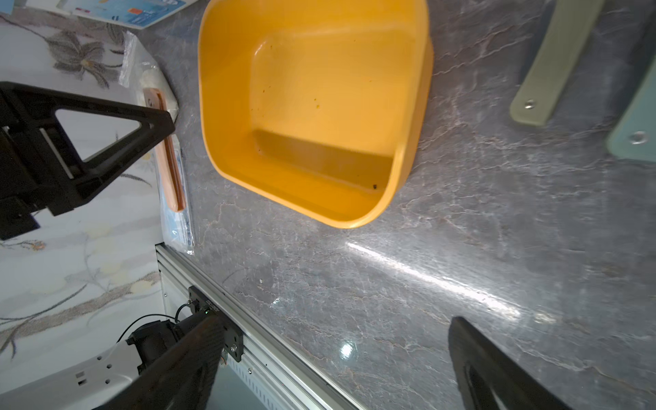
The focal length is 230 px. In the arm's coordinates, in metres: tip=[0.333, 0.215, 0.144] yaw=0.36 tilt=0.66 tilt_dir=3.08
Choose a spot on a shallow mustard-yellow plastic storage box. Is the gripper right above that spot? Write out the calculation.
Shallow mustard-yellow plastic storage box: at (315, 71)
Spot straight below the gripper: (423, 232)
Error right in the picture ~ -0.118 m
Error up in the picture ~ 0.140 m
Picture right, in the arm's axes = (cos(yaw), sin(yaw)) = (cos(0.36), sin(0.36)) = (0.936, 0.352)
Picture up, in the arm's axes = (-sin(yaw), cos(yaw)) = (-0.352, 0.936)
Move = error right * picture right + error up * picture up = -0.118 * (0.936, 0.352) + 0.140 * (-0.352, 0.936) = (-0.160, 0.090) m
Goal = tip + move = (0.333, 0.215) + (-0.160, 0.090) = (0.173, 0.305) m
Distance to move = sqrt((-0.160)**2 + 0.090**2) = 0.184 m
Lined up (within 0.02 m)? 0.184 >= 0.02, so no
